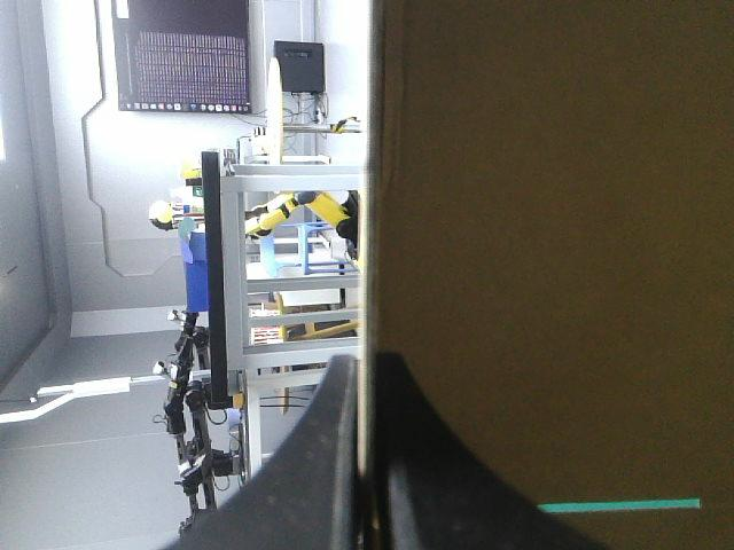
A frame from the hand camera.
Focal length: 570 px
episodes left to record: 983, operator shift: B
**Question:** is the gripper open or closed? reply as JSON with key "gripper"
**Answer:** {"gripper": "closed"}

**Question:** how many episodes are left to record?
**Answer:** There are 983 episodes left to record.

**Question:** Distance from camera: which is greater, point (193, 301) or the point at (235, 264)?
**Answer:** point (193, 301)

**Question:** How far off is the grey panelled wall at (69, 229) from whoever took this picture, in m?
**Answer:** 4.61

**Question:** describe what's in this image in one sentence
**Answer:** A sideways view of a lab or workshop, with a large brown surface filling the right side and a metal frame, yellow and black robot arms and a wall-mounted screen on the left.

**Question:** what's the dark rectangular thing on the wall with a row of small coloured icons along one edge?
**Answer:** It's a display screen.

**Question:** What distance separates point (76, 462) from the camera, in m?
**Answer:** 3.21

